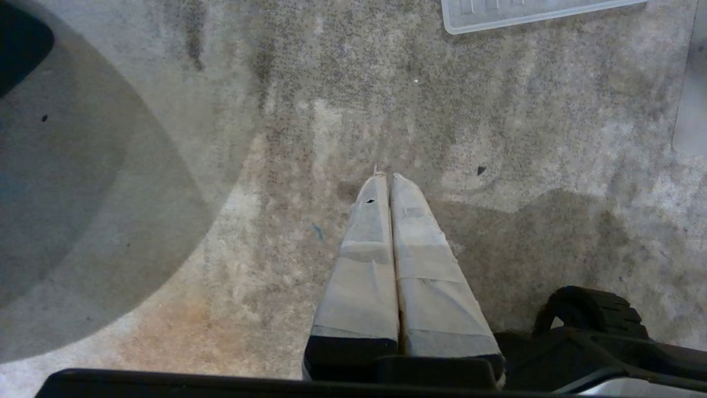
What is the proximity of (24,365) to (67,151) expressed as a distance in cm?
37.1

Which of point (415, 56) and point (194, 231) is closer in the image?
point (415, 56)

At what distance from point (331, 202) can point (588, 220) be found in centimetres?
38.4

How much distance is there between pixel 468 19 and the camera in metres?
0.474

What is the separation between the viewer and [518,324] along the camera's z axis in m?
0.558

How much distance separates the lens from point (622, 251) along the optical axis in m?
0.537

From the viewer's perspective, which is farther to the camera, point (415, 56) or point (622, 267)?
point (622, 267)

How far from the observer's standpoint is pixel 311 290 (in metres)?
0.551

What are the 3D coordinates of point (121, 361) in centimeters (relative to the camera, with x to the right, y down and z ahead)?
(-38.0, 25.3, 57.6)

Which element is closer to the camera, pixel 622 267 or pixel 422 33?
pixel 422 33

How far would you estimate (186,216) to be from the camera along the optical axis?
530mm

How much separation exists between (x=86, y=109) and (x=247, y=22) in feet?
0.861

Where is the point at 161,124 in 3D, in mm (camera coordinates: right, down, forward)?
(-275, -116, 503)

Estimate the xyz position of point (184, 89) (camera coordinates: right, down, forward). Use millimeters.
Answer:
(-236, -163, 493)

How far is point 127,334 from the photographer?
56.8cm

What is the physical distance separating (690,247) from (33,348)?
3.440 feet

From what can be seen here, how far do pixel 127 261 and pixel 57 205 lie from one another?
131mm

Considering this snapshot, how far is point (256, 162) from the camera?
513 mm

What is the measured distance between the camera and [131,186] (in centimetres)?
52.2

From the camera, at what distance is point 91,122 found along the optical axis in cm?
50.5

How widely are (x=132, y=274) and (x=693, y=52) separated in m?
0.869
